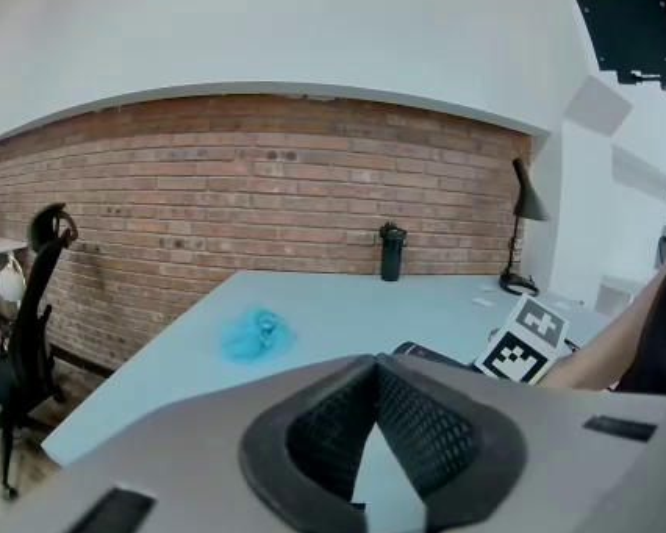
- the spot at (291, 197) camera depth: 0.854 m.
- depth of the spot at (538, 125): 0.624 m.
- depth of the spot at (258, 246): 0.900 m.
